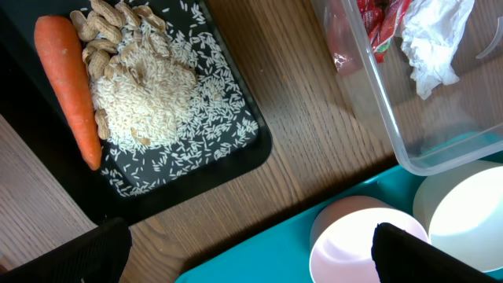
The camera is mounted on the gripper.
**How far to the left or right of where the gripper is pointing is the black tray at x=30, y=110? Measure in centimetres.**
Left: 19.7 cm

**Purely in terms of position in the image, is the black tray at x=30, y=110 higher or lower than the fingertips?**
Higher

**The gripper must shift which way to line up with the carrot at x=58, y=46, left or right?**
Left

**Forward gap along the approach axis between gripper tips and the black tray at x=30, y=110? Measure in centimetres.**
About 14.2 cm

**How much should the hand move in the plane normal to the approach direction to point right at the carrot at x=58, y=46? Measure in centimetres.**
Left: 15.2 cm, up: 5.2 cm

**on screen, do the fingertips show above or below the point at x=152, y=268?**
Above

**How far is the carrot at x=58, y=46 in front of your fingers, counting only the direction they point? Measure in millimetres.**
About 140 mm

